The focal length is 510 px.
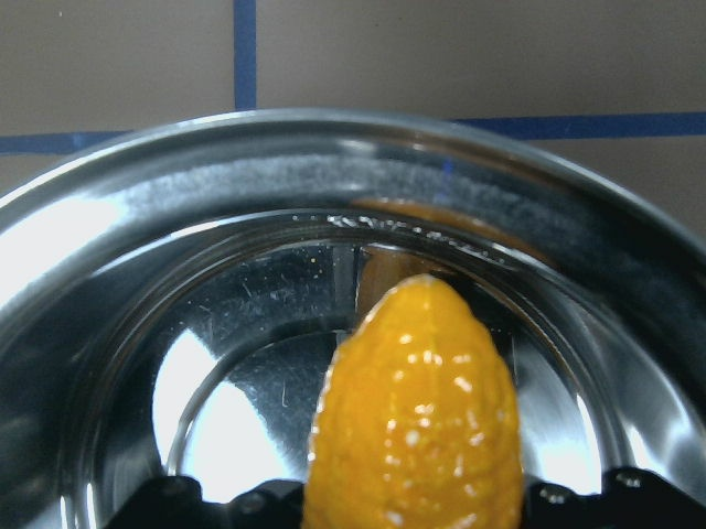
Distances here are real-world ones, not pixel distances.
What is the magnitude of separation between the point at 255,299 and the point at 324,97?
0.100 meters

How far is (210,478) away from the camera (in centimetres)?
18.9

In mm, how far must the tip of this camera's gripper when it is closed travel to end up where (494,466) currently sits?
56

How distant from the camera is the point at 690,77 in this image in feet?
0.710

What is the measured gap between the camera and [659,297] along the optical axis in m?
0.104

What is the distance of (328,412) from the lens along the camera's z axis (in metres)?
0.121

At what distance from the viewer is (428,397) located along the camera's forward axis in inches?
4.40

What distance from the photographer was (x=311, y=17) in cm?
22.3

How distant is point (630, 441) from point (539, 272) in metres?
0.082

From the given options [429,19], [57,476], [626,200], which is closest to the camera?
[626,200]

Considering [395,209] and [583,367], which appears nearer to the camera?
[395,209]

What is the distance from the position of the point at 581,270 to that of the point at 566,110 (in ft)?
0.456

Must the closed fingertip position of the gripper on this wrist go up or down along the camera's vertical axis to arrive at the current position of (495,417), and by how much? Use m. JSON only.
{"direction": "up", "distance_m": 0.025}

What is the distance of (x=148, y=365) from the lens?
17.0 centimetres

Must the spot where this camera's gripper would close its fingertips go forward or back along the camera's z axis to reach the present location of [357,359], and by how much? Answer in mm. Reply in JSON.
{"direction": "back", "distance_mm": 34}

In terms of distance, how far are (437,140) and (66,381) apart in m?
0.123

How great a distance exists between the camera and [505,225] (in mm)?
104

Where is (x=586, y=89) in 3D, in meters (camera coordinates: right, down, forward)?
(0.097, -0.074, 0.219)

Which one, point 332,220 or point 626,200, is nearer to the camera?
point 626,200

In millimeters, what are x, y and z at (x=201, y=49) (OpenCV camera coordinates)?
(-70, -94, 226)

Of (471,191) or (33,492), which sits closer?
(471,191)

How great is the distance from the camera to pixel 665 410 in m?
0.132

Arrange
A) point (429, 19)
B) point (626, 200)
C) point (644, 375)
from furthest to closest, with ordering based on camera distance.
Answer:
point (429, 19), point (644, 375), point (626, 200)

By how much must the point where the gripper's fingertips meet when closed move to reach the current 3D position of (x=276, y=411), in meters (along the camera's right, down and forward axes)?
(-0.041, -0.005, 0.027)

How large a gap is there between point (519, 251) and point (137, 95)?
0.194 m

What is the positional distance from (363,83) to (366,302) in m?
0.104

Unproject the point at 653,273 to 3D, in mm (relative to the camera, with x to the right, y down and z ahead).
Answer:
(59, 3, 103)
